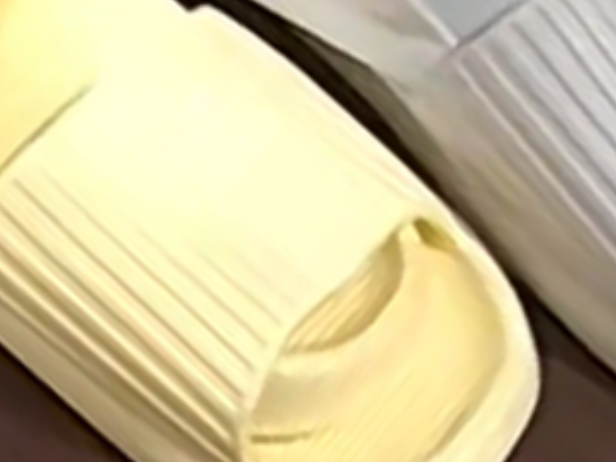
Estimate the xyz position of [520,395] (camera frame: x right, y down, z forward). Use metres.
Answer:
(0.052, 0.040, 0.443)

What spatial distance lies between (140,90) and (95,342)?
7.1cm

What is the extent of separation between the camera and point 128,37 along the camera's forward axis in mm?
483

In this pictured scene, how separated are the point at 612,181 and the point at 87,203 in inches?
5.02

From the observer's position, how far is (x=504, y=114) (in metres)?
0.459

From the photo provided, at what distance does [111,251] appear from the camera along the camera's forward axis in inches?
17.19

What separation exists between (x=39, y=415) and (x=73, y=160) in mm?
79

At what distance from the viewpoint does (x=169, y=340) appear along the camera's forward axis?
0.430 meters

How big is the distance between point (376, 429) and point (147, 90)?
10.7 centimetres

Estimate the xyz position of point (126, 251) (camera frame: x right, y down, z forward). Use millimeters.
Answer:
(-43, 5, 437)

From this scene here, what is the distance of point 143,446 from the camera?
0.433 m

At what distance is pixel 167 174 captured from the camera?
450 mm

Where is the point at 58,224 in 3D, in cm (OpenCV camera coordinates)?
(-6.0, -0.2, 44.0)

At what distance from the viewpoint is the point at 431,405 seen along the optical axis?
0.440m

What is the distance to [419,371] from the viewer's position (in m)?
0.442

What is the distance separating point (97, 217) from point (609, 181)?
0.408 feet

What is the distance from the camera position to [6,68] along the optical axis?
1.618 ft

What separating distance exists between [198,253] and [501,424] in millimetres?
83
